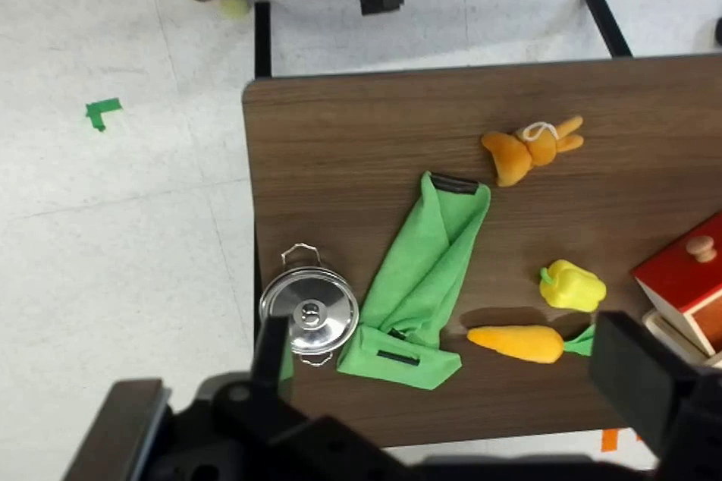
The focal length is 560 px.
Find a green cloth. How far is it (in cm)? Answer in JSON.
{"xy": [423, 281], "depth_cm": 59.6}
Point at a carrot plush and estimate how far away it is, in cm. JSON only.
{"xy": [520, 344], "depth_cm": 63.1}
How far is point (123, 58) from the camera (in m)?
1.18
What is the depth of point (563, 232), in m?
0.59
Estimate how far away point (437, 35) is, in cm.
118.3
